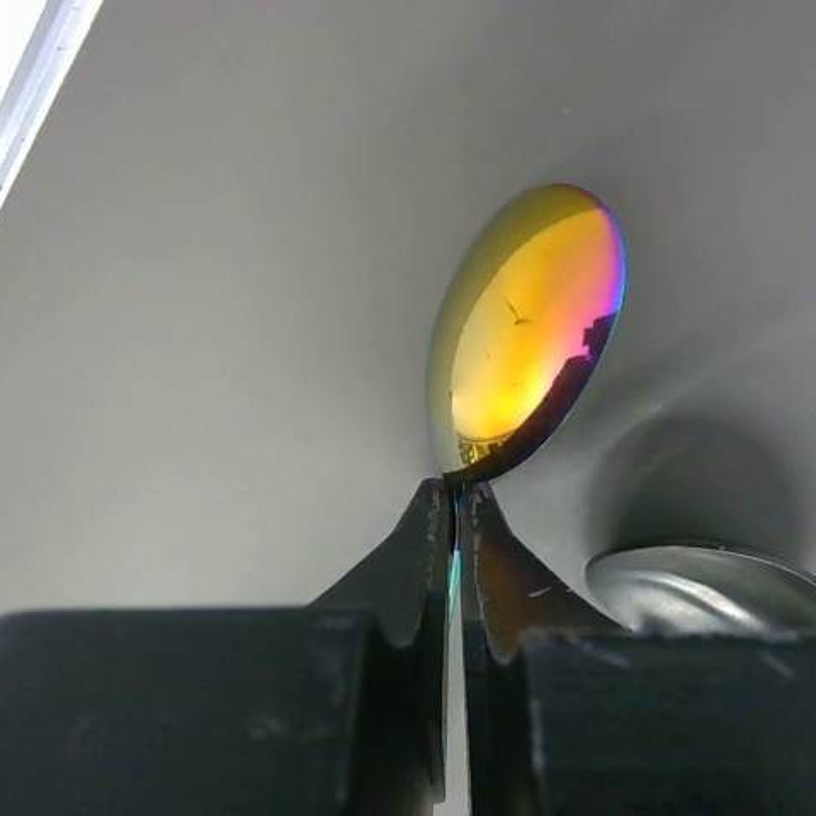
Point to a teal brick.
This photo doesn't show any teal brick.

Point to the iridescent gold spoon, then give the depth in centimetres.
(524,330), 12 centimetres

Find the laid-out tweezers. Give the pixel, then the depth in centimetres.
I can't tell, because I don't see any laid-out tweezers.

